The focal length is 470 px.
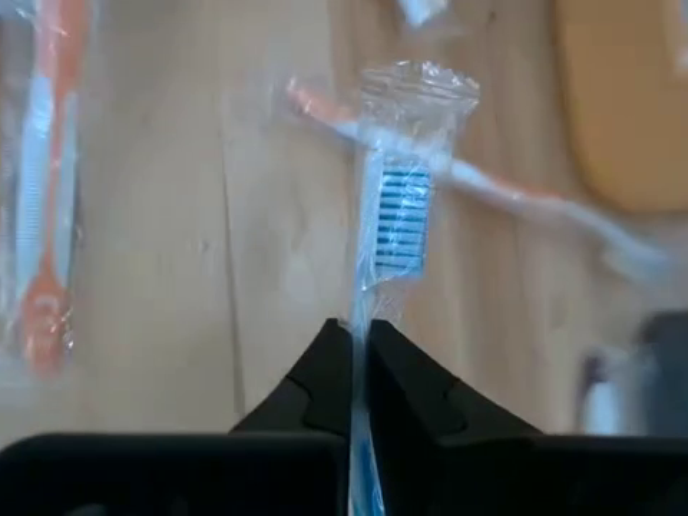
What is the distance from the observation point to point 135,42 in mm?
144

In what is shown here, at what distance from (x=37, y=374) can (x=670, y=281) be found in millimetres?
270

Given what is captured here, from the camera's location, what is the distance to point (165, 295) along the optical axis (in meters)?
0.14

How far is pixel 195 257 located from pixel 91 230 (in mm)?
32

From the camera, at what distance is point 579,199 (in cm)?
21.5

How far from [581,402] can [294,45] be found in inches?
7.42

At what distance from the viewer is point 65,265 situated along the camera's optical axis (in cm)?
13.0

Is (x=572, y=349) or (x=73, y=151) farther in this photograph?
(x=572, y=349)

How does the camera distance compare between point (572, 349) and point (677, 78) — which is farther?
point (677, 78)

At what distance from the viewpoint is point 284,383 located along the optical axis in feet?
0.24

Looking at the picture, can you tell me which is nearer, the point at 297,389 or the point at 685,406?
the point at 297,389

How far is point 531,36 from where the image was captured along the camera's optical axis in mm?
212

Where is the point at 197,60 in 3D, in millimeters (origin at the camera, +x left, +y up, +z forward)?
(49, 66, 152)

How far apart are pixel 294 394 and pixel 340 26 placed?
0.15 meters

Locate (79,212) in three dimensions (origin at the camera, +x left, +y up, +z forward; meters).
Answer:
(0.079, 0.013, 0.134)

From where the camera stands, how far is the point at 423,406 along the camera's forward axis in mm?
66

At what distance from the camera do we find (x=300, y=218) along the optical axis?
0.16 meters
